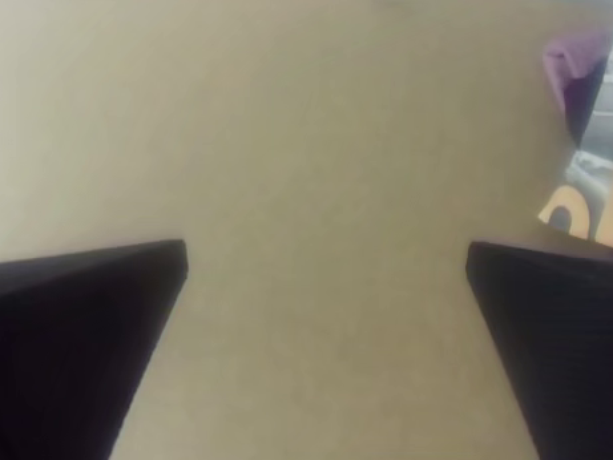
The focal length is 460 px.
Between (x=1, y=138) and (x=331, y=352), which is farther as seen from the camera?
(x=1, y=138)

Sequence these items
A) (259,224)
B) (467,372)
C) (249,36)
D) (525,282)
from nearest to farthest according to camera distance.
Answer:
(525,282), (467,372), (259,224), (249,36)

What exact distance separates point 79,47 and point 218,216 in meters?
0.215

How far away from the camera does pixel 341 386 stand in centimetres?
22.0

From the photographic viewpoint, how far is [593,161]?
20.9 centimetres

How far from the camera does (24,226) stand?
0.264m

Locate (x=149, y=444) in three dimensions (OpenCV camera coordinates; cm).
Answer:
(-8.0, 11.4, 20.9)

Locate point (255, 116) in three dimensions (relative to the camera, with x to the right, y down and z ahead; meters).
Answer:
(-0.034, -0.074, 0.293)

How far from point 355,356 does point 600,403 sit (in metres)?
0.172

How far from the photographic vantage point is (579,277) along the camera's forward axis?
66mm

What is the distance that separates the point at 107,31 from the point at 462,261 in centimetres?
33.3

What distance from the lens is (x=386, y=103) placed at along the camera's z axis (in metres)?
0.293

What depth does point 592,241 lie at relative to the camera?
0.215m

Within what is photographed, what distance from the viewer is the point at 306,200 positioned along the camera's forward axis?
26.5 centimetres

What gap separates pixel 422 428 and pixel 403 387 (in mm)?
24

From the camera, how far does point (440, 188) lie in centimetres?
26.4

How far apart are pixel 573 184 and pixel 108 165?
0.937ft

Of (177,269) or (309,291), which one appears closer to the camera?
(177,269)

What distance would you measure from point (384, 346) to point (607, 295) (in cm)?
17.6

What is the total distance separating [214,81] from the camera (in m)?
0.308

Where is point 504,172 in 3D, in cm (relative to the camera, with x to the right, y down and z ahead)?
(12.4, -3.3, 26.6)

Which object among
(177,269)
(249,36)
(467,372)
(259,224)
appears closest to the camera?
(177,269)

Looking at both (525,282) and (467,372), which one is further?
(467,372)
